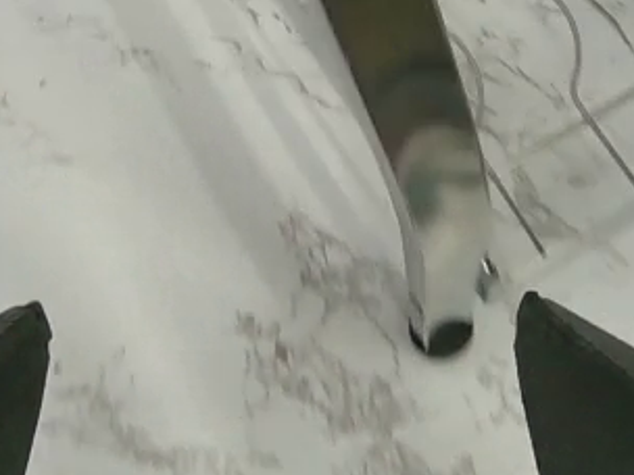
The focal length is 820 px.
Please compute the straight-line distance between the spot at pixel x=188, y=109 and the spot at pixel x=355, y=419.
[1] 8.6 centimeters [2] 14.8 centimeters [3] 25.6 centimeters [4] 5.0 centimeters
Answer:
[2]
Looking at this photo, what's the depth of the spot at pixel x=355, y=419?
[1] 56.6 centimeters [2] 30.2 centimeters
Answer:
[2]
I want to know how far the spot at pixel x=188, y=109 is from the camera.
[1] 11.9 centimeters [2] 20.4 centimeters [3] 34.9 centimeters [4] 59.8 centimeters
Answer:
[3]
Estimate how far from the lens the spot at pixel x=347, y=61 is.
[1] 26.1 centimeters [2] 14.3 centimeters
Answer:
[2]
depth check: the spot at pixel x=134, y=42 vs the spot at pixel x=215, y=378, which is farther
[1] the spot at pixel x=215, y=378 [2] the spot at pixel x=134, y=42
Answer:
[2]
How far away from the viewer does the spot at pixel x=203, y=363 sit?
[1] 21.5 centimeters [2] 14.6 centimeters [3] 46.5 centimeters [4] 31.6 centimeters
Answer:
[4]
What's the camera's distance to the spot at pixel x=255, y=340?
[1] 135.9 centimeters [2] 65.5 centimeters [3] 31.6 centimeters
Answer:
[3]
